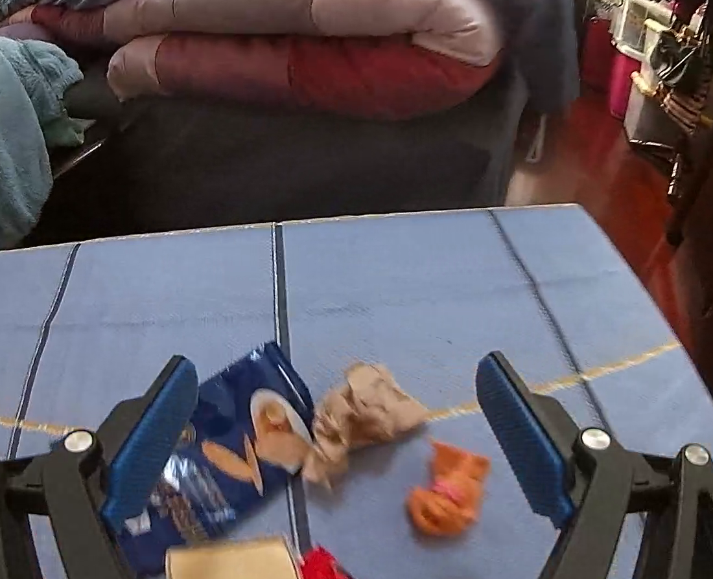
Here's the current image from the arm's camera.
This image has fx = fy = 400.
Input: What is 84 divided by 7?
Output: 84 divided by 7 is 12.
Input: Looking at this photo, what's the depth of the folded pink-and-red quilt @ (299, 46)? Roughly is fine. Tell me briefly.
Output: Looks like 36 centimeters.
Input: Report the depth value at the point at (15, 350). Roughly is fine. Tell me briefly.
Output: Roughly 19 centimeters from the viewpoint.
Input: Check which of the point at (632, 34) and the point at (638, 267) is farther from the camera. Answer in a sentence.
Output: The more distant is the point at (632, 34).
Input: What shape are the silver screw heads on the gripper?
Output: The silver screw heads are round.
Input: Estimate the distance between the camera and the bed @ (272, 157). Roughly is fine. Tell me briefly.
Output: 45 centimeters.
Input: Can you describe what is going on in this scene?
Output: A gripper is held open above a surface covered with a striped cloth, where a shiny packet, some crumpled brown paper and a small orange item are lying. Folded bedding is piled up behind it. Some storage containers stand in the background on the right.
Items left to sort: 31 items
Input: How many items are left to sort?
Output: There are 31 items left to sort.
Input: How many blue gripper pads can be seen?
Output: There are two blue gripper pads.
